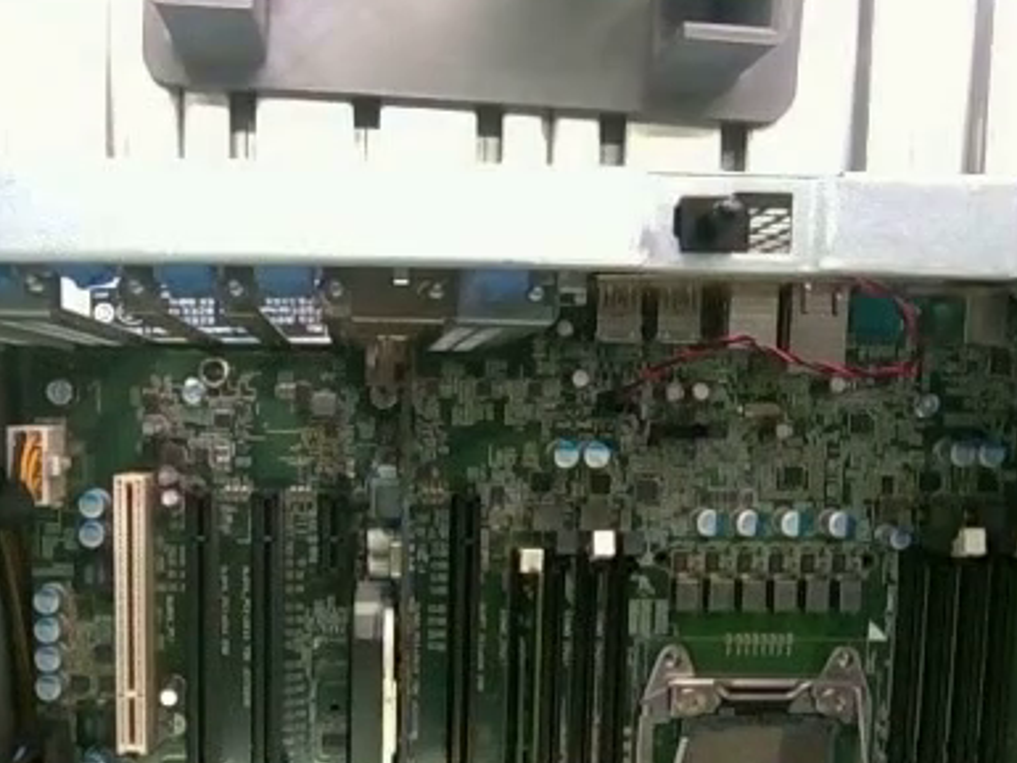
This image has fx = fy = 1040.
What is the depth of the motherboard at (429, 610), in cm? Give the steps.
True span: about 31.0 cm
Edges: (35, 590), (1014, 641)
Apparent span = sqrt((1014 - 35)^2 + (641 - 590)^2) = 980 px
Distance = focal length * true span / apparent span = 1040 * 31.0 / 980 = 32.9 cm
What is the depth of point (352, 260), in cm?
17.2
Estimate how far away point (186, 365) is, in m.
0.32
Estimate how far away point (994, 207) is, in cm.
17.3
